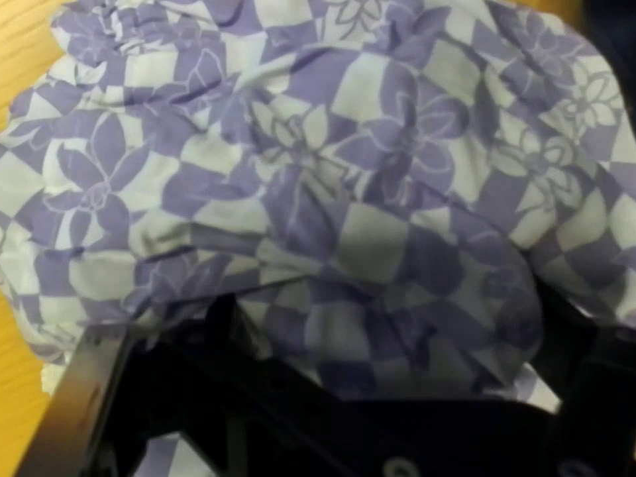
Which is nearer to the camera, would you say: pixel (403, 229) or pixel (631, 84)? Return JSON.

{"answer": "pixel (403, 229)"}

Distance from the checkered shirt at (395, 153) to pixel (403, 229)? In millimetres, please. Return JSON.

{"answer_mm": 19}

Give me the direct distance from pixel (95, 248) to pixel (631, 84). In millimetres, please. Return JSON.

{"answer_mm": 204}

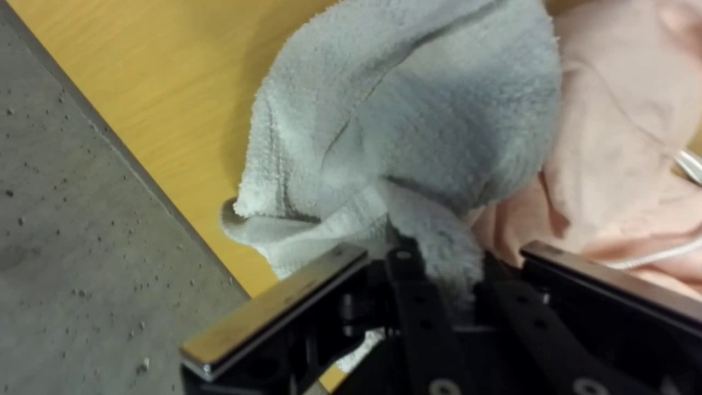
Which is nearer to the camera, would you say: pixel (125, 106) or pixel (499, 291)? Return JSON.

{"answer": "pixel (499, 291)"}

Distance from pixel (112, 234) to pixel (46, 84)? In millimetres, please. Return JSON.

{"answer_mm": 109}

Give me the direct distance from pixel (651, 220) to pixel (223, 181). In millimetres, please. Return JSON.

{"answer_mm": 290}

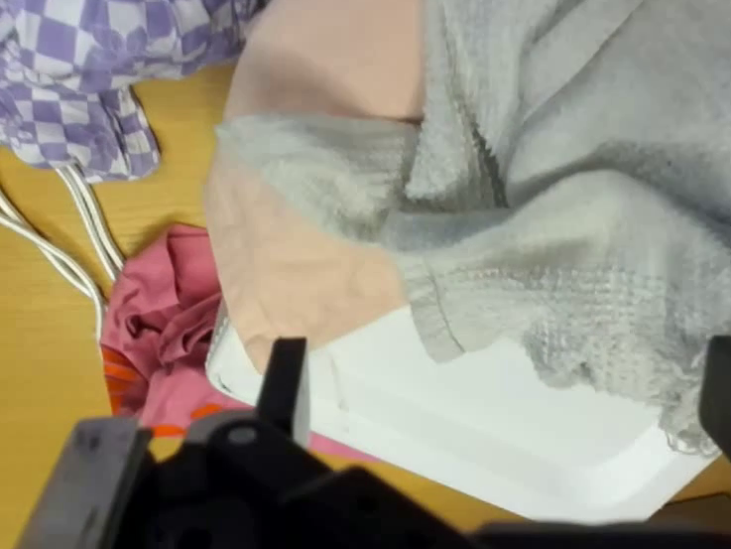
Which is nearer to the camera, would you say: pixel (157, 171) or pixel (555, 434)? Return JSON.

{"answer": "pixel (555, 434)"}

Distance from the smooth peach cloth at (306, 272) to pixel (485, 83)? In millimetres, please. Return JSON.

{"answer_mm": 129}

Give me the direct distance from pixel (70, 351) to pixel (507, 375). In millimetres, please. Return JSON.

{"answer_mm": 361}

